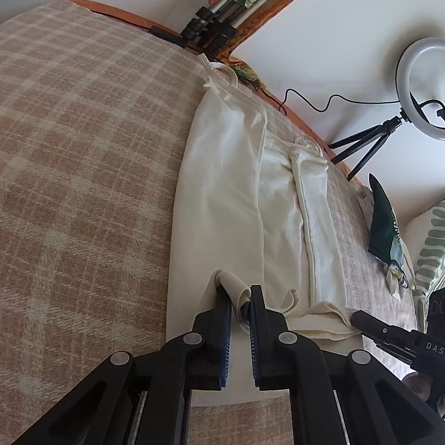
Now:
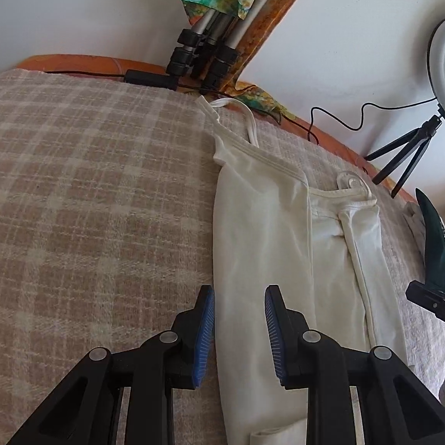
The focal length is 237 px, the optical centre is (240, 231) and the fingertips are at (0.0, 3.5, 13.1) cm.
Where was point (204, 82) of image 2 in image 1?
[206, 49]
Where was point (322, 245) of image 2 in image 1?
[271, 165]
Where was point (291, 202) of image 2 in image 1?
[252, 125]
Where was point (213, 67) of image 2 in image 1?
[215, 39]
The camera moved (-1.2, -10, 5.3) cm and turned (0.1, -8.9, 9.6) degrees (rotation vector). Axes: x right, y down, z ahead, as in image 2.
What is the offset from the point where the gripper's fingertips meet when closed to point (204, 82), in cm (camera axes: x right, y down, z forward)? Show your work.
Same point in image 1: (206, 49)
Lens distortion: too large to triangulate
Depth by eye ~ 25.9 cm
Right of the camera ~ -4.5 cm
Down from the camera ~ -19.0 cm
From the fingertips = (right, down, depth) - fingertips = (-4.5, -19.0, 25.9) - (0.0, 3.5, 13.1) = (-4.5, -22.5, 12.8) cm
Between the fingers? no
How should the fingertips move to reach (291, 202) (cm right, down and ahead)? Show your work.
Same point in image 1: (252, 125)
Lens distortion: too large to triangulate
Depth by eye ~ 19.8 cm
Right of the camera ~ 4.4 cm
Down from the camera ~ -2.5 cm
From the fingertips = (right, down, depth) - fingertips = (4.4, -2.5, 19.8) - (0.0, 3.5, 13.1) = (4.4, -6.0, 6.7) cm
Between the fingers? no
